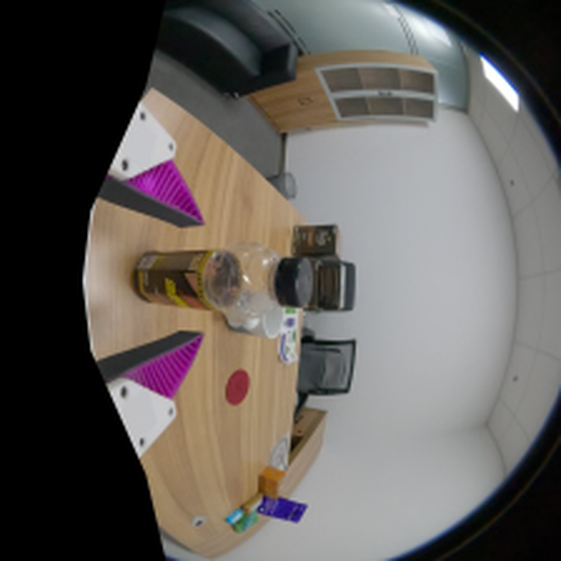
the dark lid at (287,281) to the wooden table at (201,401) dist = 33.9 cm.
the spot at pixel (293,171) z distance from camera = 216.9 cm.
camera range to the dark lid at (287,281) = 16.2 cm.
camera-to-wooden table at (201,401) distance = 35.4 cm.
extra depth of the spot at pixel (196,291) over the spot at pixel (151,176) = 11.2 cm.
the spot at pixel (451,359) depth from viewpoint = 136.7 cm.
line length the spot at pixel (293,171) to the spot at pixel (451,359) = 244.7 cm.
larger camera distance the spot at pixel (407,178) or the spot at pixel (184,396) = The spot at pixel (407,178).
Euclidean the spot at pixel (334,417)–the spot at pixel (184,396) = 194.1 cm.
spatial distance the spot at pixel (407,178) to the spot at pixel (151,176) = 221.8 cm.
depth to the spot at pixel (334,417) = 176.9 cm.
